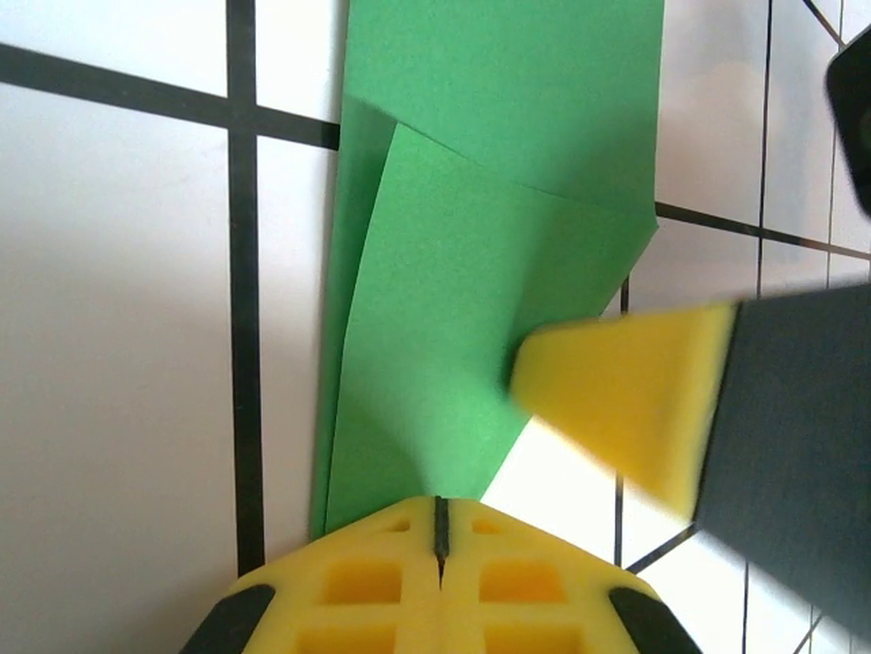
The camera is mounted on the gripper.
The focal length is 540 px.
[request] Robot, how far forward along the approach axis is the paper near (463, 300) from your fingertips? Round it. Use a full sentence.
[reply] In the pointing direction, the distance still to close between the jaws and the paper near (463, 300) is 2 centimeters.
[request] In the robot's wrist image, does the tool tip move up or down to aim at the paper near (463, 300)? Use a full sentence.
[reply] In the wrist camera image, pointing straight at the paper near (463, 300) requires the gripper to move up.
